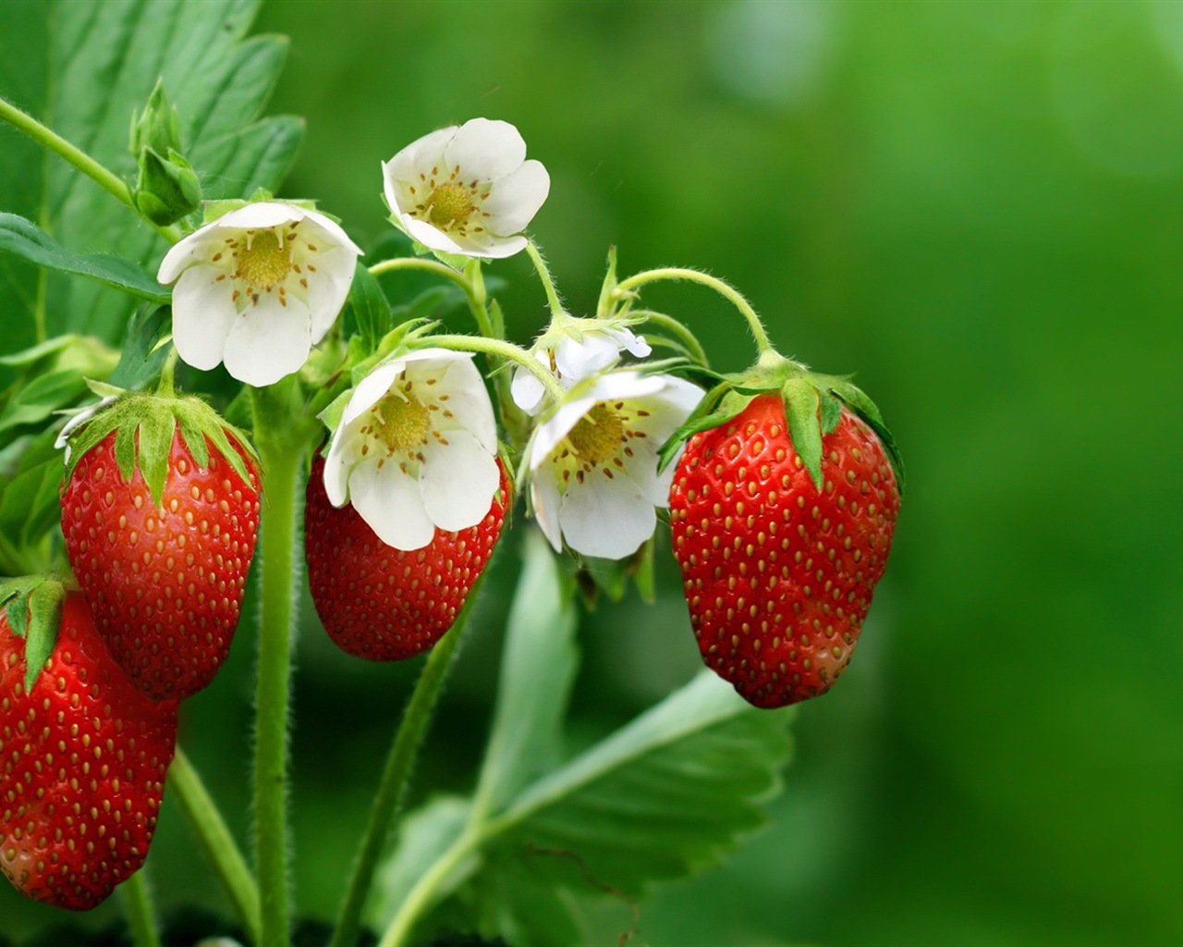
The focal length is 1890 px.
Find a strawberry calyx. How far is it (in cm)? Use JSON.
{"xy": [799, 410], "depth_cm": 21.2}
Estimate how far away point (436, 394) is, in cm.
21.2
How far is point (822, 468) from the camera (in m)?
0.21
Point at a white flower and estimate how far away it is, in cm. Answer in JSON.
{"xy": [258, 289], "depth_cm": 21.1}
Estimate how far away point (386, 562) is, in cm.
21.5
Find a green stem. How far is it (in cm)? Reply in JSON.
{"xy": [215, 842], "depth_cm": 25.8}
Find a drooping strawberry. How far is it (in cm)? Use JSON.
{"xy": [784, 535], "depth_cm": 21.3}
